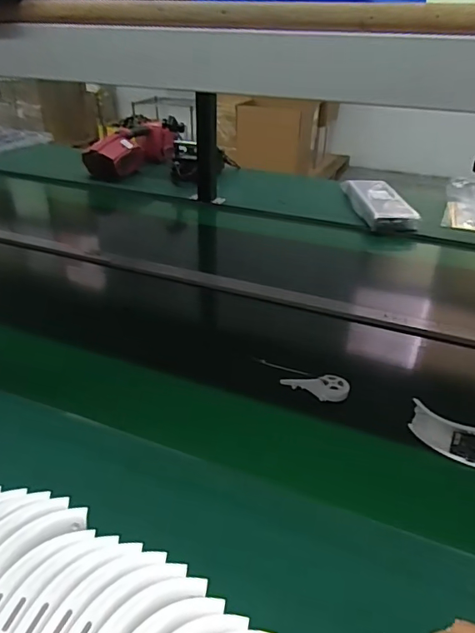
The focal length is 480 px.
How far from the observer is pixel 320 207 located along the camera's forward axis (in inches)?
54.43

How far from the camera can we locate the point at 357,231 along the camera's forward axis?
1210mm

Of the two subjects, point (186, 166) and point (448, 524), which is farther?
point (186, 166)

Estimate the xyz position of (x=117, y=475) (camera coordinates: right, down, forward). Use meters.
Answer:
(-0.154, 0.203, 0.615)

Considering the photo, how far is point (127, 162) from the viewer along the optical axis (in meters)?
1.530

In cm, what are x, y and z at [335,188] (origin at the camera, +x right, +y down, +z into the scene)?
(29.4, -38.4, 144.5)

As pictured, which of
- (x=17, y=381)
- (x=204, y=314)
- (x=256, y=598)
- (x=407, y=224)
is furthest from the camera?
(x=204, y=314)

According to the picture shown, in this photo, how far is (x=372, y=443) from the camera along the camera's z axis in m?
0.752

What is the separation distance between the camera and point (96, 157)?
1.422 metres

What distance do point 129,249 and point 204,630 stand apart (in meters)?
1.423

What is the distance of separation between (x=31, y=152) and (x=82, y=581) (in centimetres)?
170.7

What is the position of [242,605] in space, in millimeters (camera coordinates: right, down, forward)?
(4, 234, 389)

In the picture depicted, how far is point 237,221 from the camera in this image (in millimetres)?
1375

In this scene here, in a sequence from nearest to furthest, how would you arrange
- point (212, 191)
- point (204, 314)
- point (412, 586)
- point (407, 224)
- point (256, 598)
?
point (256, 598) < point (412, 586) < point (407, 224) < point (212, 191) < point (204, 314)

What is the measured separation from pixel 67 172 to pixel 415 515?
5.672 ft

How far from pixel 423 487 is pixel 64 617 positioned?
51.5 centimetres

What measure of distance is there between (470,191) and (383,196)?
9.16 inches

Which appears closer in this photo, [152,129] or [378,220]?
[378,220]

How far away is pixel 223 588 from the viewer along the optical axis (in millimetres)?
399

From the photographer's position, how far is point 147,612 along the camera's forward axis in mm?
377

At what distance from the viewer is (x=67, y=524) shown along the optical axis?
17.60 inches

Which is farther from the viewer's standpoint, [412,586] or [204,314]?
[204,314]

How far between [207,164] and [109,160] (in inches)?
12.72
